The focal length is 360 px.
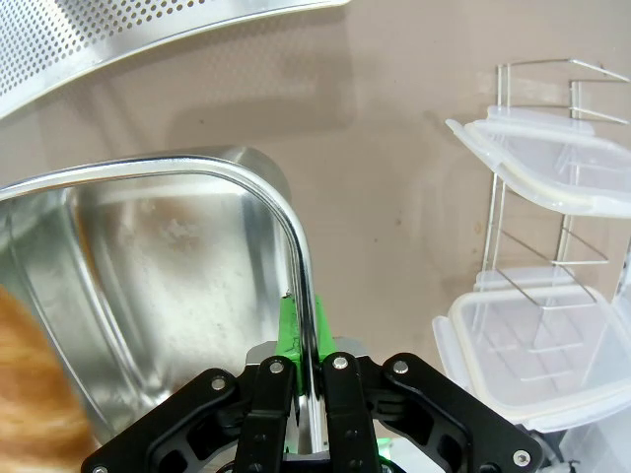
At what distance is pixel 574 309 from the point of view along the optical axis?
0.333 m

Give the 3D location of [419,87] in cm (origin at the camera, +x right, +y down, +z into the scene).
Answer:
(8.5, -13.3, 27.7)

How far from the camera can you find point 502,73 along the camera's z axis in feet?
0.888

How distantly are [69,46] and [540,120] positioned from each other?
0.479 meters

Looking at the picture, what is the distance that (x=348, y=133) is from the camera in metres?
0.290

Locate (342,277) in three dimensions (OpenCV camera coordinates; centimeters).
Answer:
(2.1, 3.2, 32.7)

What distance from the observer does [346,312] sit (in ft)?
1.103

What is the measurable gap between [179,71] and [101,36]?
0.102 metres

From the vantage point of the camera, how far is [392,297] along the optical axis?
332 millimetres

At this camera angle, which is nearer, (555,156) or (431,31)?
(431,31)

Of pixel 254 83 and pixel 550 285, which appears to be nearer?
pixel 254 83

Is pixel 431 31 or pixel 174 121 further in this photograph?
pixel 174 121

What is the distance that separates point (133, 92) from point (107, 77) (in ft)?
0.123

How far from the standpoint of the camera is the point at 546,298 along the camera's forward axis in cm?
32.8

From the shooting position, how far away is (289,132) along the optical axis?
0.955 feet

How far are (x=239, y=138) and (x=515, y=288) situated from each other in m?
0.303

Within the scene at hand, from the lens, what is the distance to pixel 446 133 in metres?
0.288

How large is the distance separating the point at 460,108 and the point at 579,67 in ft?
0.508

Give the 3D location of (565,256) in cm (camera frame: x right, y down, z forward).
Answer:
(26.1, 1.5, 31.8)

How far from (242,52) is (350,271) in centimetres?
21.8

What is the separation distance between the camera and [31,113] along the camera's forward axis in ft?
0.948
